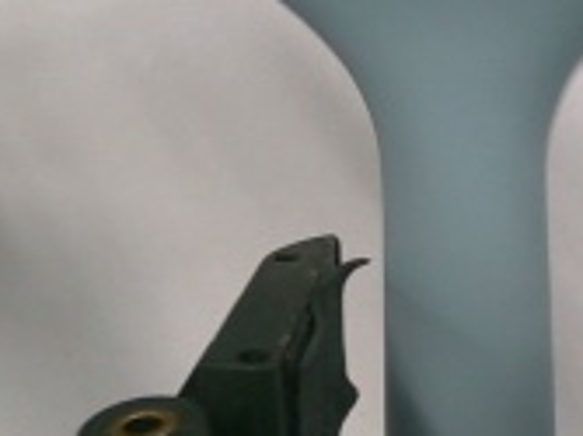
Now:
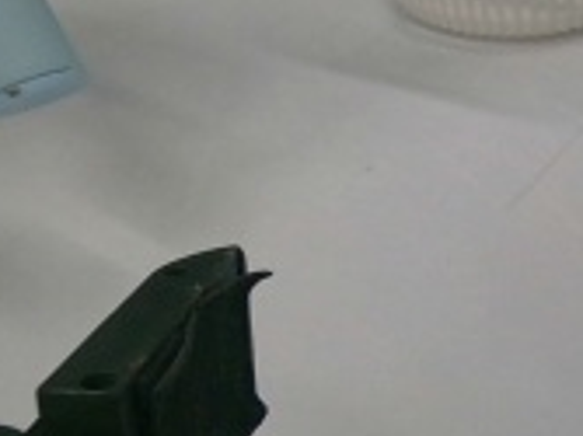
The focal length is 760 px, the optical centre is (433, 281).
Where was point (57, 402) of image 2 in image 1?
on the gripper
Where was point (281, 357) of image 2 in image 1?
out of view
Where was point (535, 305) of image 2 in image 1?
out of view
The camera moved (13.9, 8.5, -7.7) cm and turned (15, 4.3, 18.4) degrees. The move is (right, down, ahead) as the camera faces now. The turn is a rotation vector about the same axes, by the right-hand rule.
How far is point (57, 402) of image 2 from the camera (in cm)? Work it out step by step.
In image 1: it moves with the camera, so can't triangulate
Depth by eye ~ 6.9 cm
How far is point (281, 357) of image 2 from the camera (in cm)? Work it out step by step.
In image 1: out of view, so can't triangulate
Depth by eye ~ 20.8 cm
